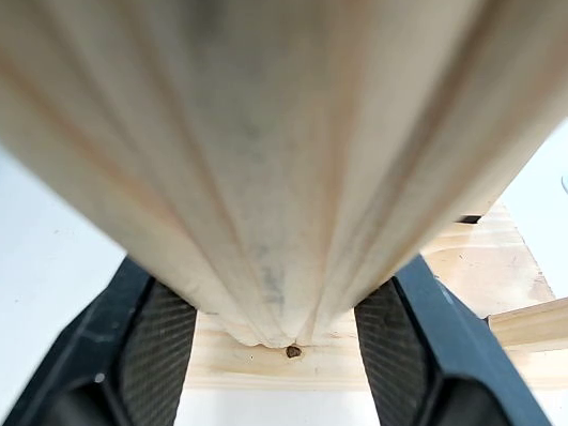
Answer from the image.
point [335, 40] further than 2cm from cam
True or false?
true

What distance separates point [14, 337] from the camera? (in centimetres)
17.9cm

depth check: point [56, 240] vs point [266, 399], which is farther
point [56, 240]

Where along the depth axis is point [420, 109], counting from the camera? (in centimetres)
4.3cm

For this image, is point [389, 97] less than 2cm away from the camera? True or false?
false

Checking: how far is point [240, 4] from my camera right now? (in centimetres)
3.4cm

